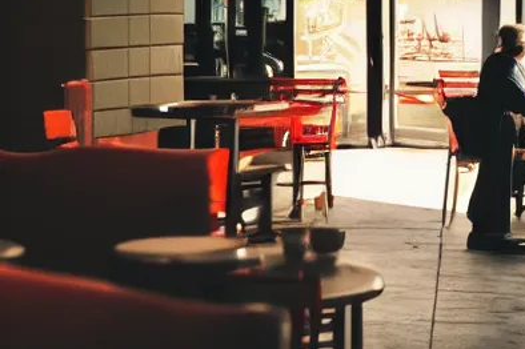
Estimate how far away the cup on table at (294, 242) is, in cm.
329.5
